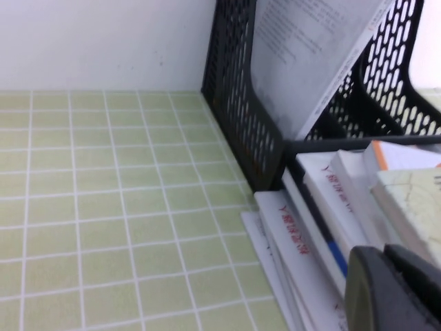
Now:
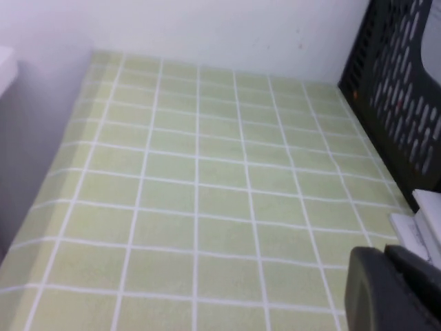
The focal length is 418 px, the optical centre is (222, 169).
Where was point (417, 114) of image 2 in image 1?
[254, 128]
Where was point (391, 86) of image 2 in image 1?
[235, 100]
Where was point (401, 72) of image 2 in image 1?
[240, 90]
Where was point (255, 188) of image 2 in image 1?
[130, 214]
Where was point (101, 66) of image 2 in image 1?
out of view
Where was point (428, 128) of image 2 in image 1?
[261, 140]
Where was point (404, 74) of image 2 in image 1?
[243, 92]
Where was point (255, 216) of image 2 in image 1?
[132, 240]
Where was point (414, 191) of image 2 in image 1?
[255, 193]
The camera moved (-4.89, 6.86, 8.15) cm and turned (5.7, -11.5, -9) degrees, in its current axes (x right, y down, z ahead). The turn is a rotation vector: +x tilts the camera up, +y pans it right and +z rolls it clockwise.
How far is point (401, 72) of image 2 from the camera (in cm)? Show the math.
Match in image 1: (240, 90)
Lens distortion: small
Without the rotation = (240, 90) rotated by (-5.7, 11.5, 9) degrees = (334, 141)
Shift in y = 141 - 72 = 69 px
Pixels from centre = 141 - 169 = -28 px
Depth = (focal length * move down - pixels from centre * move ahead) / shift = (418 * 6.86 - (-28) * 8.15) / 69 = (2867.48 - (-228.2)) / 69 = 3095.68 / 69 = 44.9 cm
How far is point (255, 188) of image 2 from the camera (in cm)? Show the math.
Match in image 1: (130, 214)
Lens distortion: small
Without the rotation = (130, 214) rotated by (-5.7, 11.5, 9) degrees = (205, 247)
Shift in y = 247 - 188 = 59 px
Pixels from centre = 247 - 169 = 78 px
Depth = (focal length * move down - pixels from centre * move ahead) / shift = (418 * 6.86 - 78 * 8.15) / 59 = (2867.48 - 635.7) / 59 = 2231.78 / 59 = 37.8 cm
